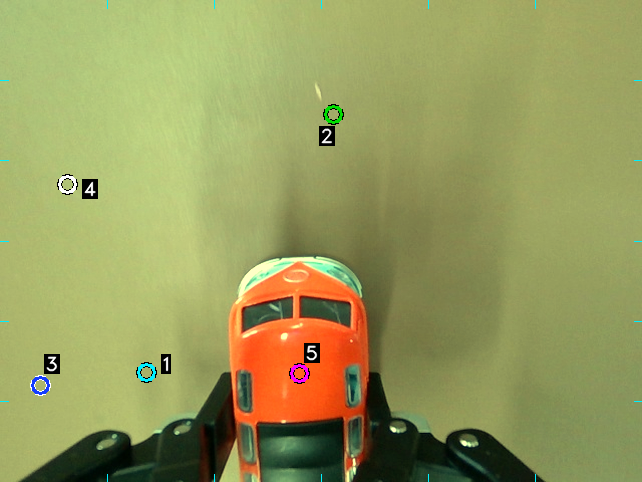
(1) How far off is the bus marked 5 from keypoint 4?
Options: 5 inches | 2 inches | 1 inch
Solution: 5 inches
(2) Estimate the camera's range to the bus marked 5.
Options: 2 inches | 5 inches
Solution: 5 inches
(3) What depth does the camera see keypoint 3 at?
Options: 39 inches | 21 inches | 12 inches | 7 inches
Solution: 7 inches
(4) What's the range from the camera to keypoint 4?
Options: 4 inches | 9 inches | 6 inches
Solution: 6 inches
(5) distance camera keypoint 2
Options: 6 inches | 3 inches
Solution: 6 inches
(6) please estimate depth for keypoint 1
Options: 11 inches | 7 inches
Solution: 7 inches
